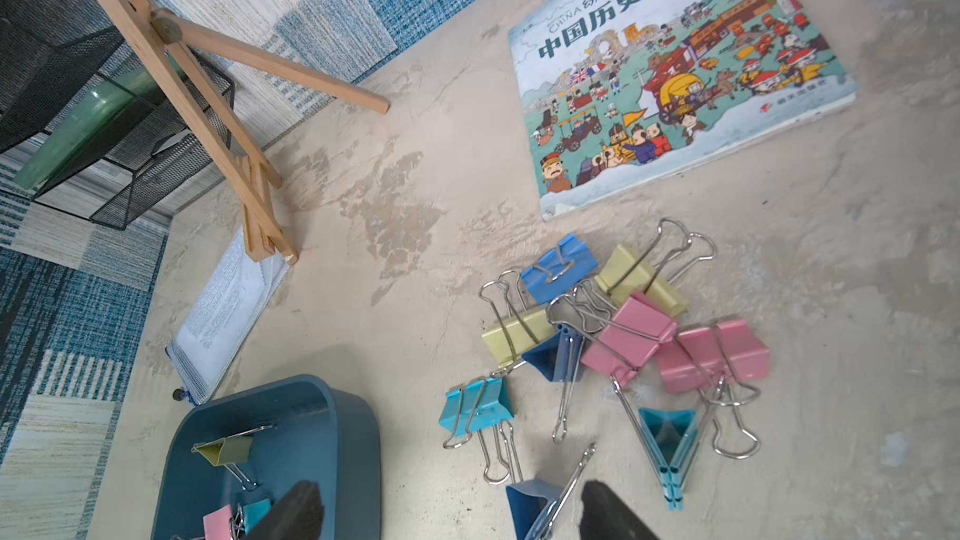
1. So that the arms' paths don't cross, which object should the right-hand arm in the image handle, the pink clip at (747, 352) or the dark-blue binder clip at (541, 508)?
The pink clip
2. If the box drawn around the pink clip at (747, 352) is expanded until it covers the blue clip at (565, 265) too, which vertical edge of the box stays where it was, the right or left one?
Right
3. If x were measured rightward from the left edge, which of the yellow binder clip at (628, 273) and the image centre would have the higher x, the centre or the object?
The object
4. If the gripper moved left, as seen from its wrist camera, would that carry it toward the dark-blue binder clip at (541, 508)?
No
